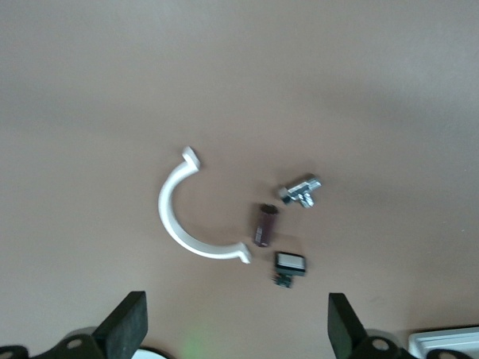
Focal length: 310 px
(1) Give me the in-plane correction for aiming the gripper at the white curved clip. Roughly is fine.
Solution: Left by 82 millimeters, up by 76 millimeters.
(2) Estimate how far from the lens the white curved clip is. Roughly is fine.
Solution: 422 millimeters.
